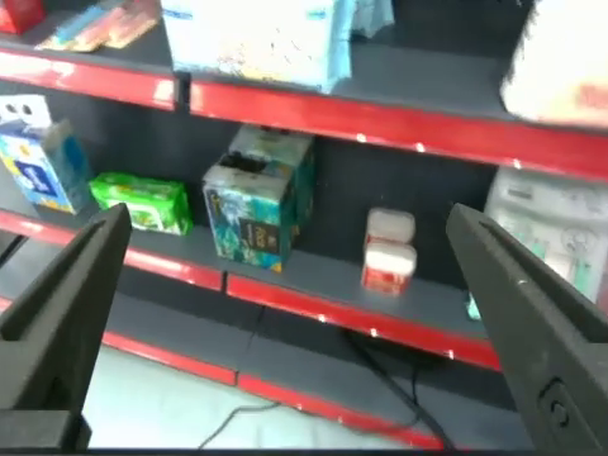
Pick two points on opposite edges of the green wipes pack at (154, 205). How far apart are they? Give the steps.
Actual size ≈ 19.0 cm
Opposite edges: (93, 195), (189, 211)
Size in pixels = √((189 − 93)² + (211 − 195)²) = 97 px
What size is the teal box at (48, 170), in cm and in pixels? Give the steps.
Actual size ≈ 19.4 cm
Opposite edges: (25, 122), (69, 212)
Size in pixels = √((69 − 25)² + (212 − 122)²) = 100 px
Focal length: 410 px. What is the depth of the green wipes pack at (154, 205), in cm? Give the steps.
Distance from the camera = focal length × actual size ÷ size in pixels = 410 × 19.0 ÷ 97 = 80.3 cm
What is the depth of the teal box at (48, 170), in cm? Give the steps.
Distance from the camera = focal length × actual size ÷ size in pixels = 410 × 19.4 ÷ 100 = 79.5 cm
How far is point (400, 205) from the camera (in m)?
0.86
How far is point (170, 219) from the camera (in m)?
0.81
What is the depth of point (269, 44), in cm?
43.7
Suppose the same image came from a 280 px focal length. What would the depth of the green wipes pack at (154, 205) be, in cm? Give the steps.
Distance from the camera = focal length × actual size ÷ size in pixels = 280 × 19.0 ÷ 97 = 54.8 cm
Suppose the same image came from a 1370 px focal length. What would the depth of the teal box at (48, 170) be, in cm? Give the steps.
Distance from the camera = focal length × actual size ÷ size in pixels = 1370 × 19.4 ÷ 100 = 265.8 cm
